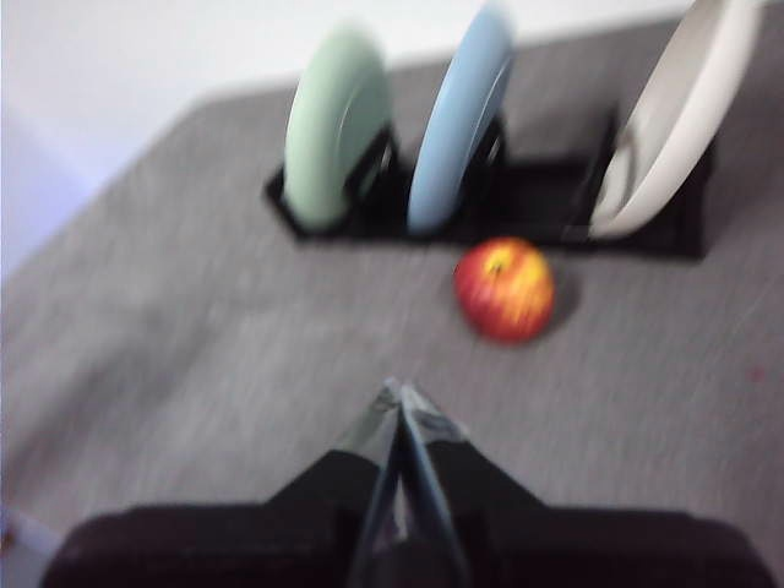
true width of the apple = 7 cm.
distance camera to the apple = 38 cm.
